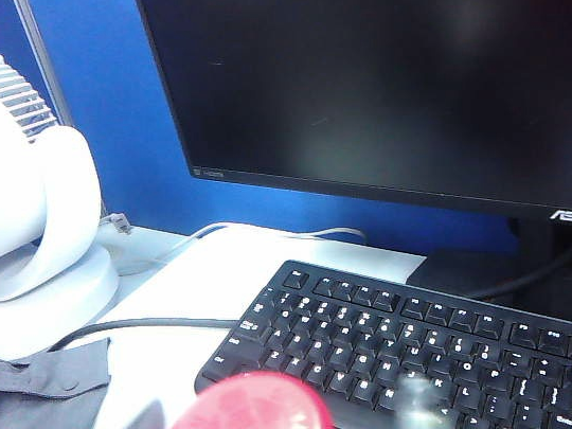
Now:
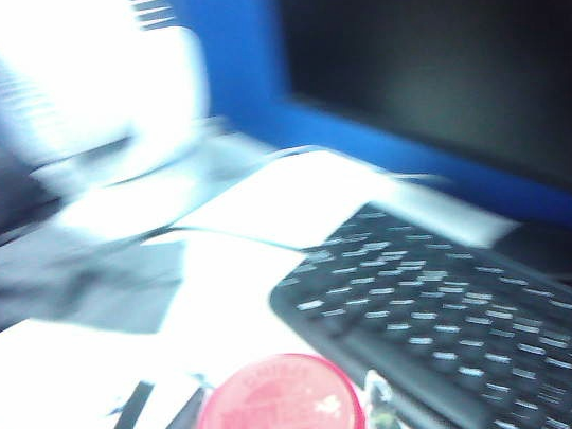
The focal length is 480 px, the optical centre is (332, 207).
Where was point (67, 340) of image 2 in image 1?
out of view
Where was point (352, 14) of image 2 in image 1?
[233, 87]
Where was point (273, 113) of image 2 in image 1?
[174, 199]
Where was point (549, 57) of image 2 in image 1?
[412, 97]
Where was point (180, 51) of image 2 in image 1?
[65, 150]
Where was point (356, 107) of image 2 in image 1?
[254, 172]
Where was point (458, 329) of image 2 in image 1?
[392, 366]
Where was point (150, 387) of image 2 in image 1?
out of view
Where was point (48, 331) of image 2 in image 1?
out of view
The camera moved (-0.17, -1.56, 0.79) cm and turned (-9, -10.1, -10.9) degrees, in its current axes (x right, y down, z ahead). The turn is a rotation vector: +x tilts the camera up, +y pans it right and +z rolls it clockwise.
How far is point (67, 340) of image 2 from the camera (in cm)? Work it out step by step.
Same point in image 1: out of view, so can't triangulate
Depth ≈ 38.8 cm
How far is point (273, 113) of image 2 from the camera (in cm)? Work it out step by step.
Same point in image 1: (174, 199)
Lens distortion: small
Corrected for the turn = (174, 199) rotated by (9, 10.1, 10.9) degrees = (272, 103)
Shift in y = 103 - 113 = -10 px
Pixels from centre = 103 - 207 = -104 px
Depth = (focal length · move down - pixels from centre · move ahead) / shift = (480 · (-1.56) - (-104) · 0.79) / (-10) = (-748.8 - (-82.16)) / (-10) = -666.64 / (-10) = 66.7 cm
